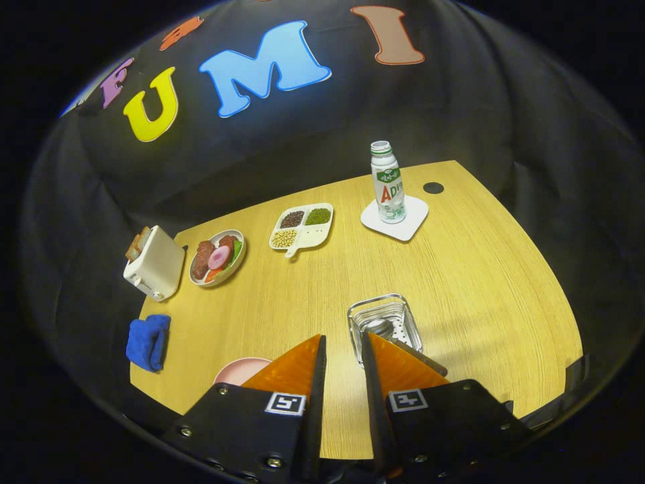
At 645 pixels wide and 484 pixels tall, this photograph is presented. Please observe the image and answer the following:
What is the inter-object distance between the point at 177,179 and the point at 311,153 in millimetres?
521

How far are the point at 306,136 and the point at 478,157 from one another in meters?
0.572

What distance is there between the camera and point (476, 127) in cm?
47.7

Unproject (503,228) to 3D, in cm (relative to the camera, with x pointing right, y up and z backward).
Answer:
(36.7, 3.6, -33.8)

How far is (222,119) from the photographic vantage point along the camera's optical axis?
1.724 feet

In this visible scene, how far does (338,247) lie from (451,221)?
9.91 inches

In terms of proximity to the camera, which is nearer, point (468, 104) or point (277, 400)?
point (277, 400)

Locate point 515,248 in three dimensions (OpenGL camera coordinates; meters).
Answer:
(0.357, -0.009, -0.293)

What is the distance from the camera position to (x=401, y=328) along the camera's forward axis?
0.271 metres

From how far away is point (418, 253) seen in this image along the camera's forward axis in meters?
0.378

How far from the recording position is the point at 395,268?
0.370 metres

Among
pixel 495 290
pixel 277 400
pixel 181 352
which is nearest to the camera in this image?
pixel 277 400

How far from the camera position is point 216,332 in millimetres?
381

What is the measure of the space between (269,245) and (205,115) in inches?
20.64

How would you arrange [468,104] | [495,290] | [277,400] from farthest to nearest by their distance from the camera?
[468,104]
[495,290]
[277,400]

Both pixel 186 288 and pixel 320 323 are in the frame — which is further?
pixel 186 288

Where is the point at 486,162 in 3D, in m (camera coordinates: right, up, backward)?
(0.555, 0.329, -0.561)

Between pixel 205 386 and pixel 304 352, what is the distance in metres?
0.365

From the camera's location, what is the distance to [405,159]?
2.014 feet

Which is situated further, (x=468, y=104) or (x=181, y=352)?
(x=468, y=104)

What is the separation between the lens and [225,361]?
32.1 cm

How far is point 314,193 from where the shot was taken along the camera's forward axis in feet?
2.253

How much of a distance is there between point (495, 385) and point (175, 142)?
1041 mm
